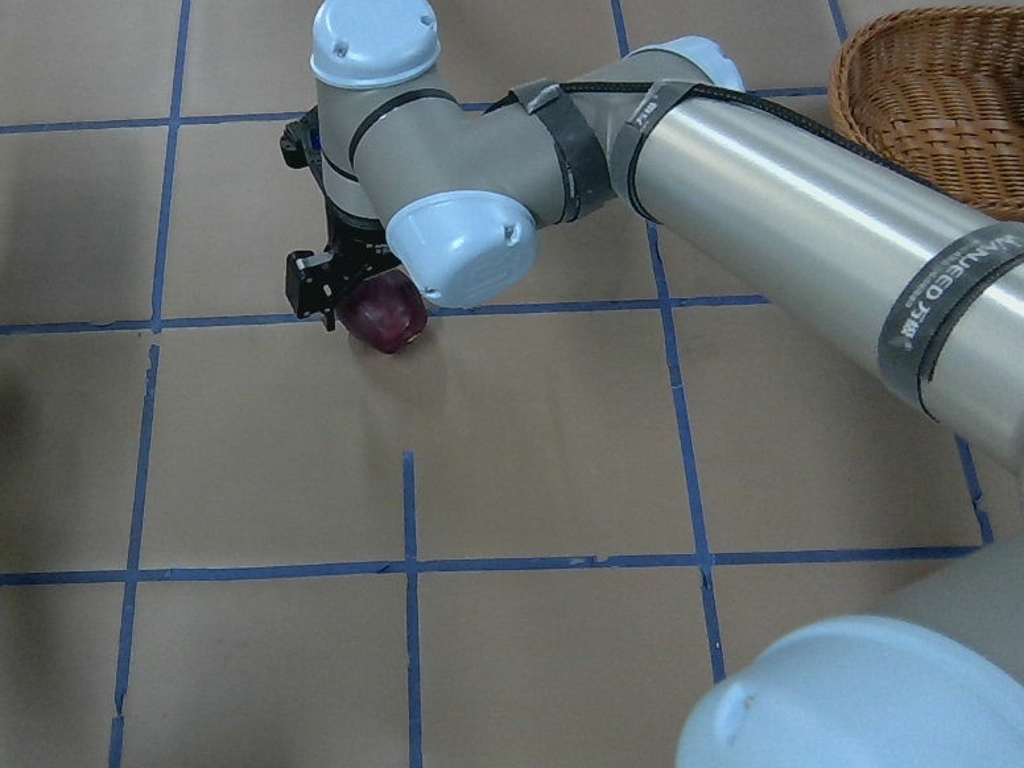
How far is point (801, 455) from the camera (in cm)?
80.6
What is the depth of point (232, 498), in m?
0.820
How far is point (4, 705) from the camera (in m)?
0.756
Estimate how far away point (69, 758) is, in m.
0.740
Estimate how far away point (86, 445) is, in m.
0.848
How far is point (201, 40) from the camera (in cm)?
104.0
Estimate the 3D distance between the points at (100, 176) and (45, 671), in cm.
49.1
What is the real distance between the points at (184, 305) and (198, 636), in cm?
31.1
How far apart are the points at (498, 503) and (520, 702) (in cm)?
16.1
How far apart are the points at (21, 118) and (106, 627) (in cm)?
55.5
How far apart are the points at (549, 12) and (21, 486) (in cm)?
73.9
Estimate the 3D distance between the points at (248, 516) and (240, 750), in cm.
18.6
